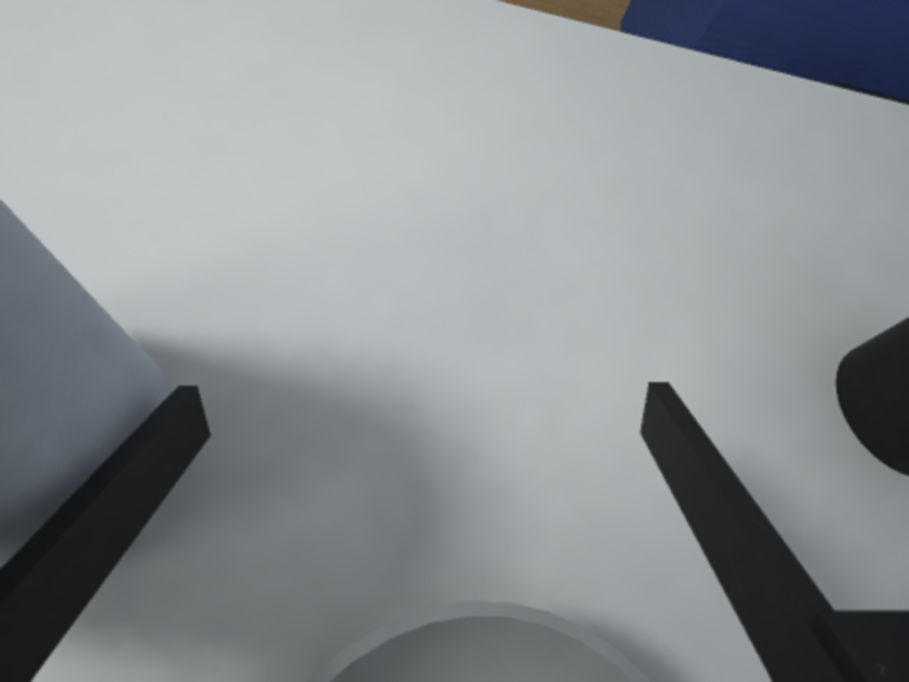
<question>From the fingertips, how would one move along the gripper's axes to arrive at the spot at (544, 134)? Round it. Use a full sentence.</question>
<answer>Measured from the fingertips in the gripper frame, the spot at (544, 134) lies 2 in to the right, 2 in up and 5 in forward.</answer>
<question>From the fingertips, how would one move along the gripper's axes to arrive at the spot at (815, 563)? Round it. Use a full sentence.</question>
<answer>Measured from the fingertips in the gripper frame, the spot at (815, 563) lies 5 in to the right, 3 in down and 0 in forward.</answer>
<question>How far must the end effector move forward until its tips are level with the spot at (861, 293)? Round it. Use a full sentence.</question>
<answer>The spot at (861, 293) lies ahead of the gripper tips, along the gripper axis, by 4 in.</answer>
<question>is the gripper right of the spot at (861, 293)
(Y/N)</question>
<answer>N</answer>
